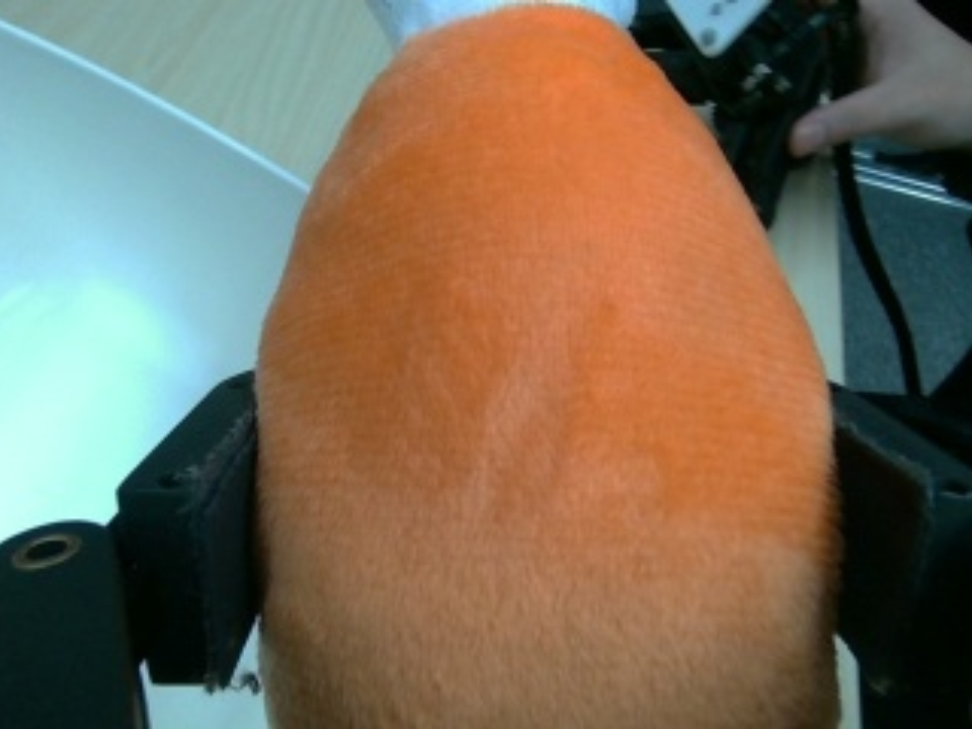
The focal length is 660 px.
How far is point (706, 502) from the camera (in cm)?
6.4
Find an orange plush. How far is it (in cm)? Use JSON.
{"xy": [536, 399], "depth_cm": 6.4}
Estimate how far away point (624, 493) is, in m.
0.062
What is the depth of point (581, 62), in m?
0.081
